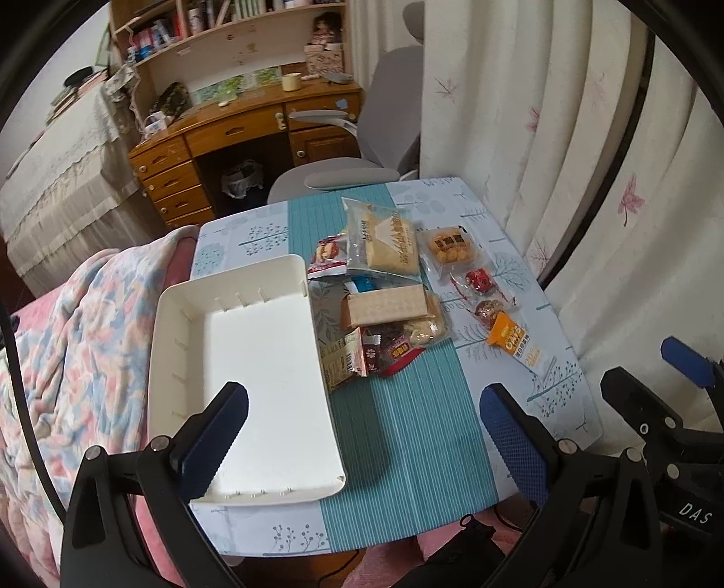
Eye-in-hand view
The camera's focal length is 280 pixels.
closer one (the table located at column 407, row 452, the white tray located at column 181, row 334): table
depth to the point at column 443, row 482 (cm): 30
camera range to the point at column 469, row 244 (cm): 46
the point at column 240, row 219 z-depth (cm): 57
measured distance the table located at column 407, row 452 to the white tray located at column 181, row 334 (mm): 388
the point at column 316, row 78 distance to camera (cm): 109
